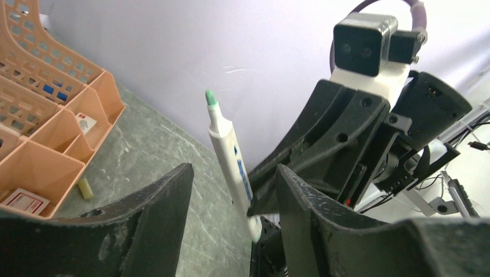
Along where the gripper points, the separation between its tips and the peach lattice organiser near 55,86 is 9 inches.
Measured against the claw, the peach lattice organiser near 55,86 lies left.
